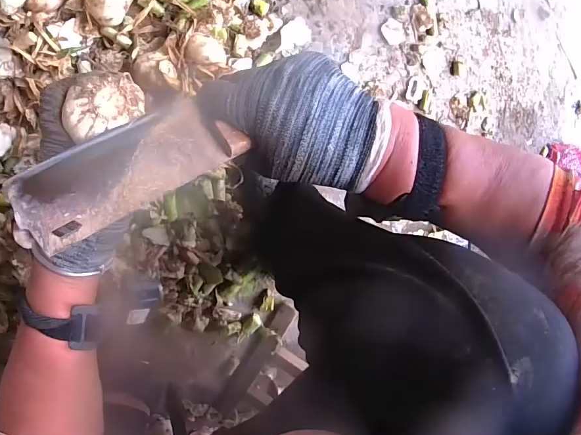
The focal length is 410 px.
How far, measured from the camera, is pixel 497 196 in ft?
0.876

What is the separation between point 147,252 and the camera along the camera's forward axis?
0.458 meters

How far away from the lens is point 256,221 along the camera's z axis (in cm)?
52.5

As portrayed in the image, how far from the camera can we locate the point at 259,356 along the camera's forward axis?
2.120ft

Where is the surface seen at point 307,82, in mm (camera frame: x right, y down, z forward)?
(14, -86, 251)

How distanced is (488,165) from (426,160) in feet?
0.165

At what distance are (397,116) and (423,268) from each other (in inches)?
4.17

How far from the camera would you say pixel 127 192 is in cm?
21.7

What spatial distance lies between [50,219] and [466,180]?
26.6cm

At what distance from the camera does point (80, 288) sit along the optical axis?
0.246 m

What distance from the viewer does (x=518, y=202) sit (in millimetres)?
265

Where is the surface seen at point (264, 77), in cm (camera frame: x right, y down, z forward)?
(-1.3, -8.8, 24.6)

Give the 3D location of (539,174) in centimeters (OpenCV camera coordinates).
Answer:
(19.2, -3.0, 26.1)

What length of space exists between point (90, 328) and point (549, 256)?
34.5cm

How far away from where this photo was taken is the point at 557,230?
10.01 inches

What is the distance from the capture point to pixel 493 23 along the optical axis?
22.91 inches

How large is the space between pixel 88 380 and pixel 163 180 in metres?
0.168
